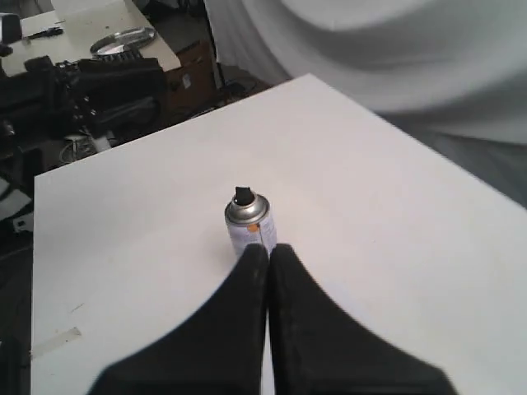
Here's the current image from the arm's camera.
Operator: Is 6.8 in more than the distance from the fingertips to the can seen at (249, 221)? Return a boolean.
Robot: False
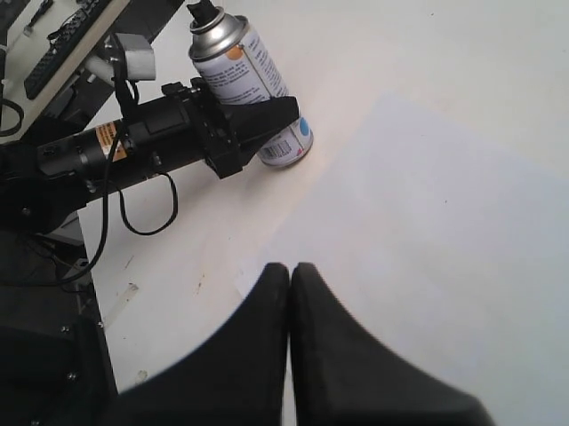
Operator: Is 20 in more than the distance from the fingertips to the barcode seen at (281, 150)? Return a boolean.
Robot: True
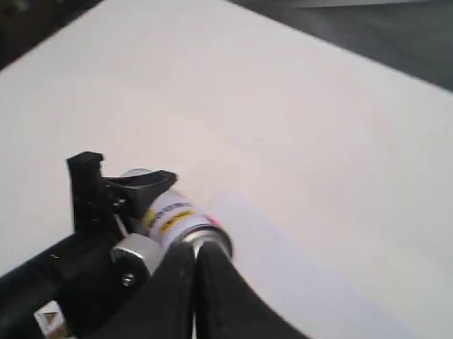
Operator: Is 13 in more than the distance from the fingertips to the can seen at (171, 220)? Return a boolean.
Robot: True
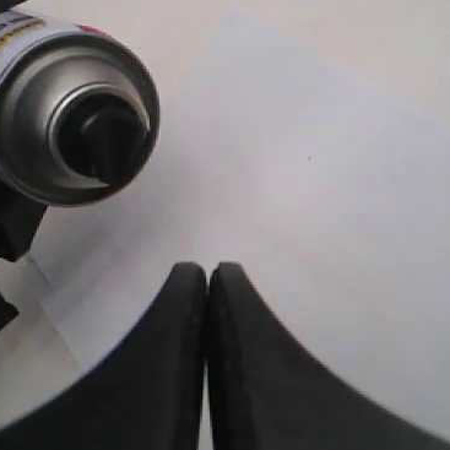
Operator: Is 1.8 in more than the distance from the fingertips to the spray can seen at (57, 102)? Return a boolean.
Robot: False
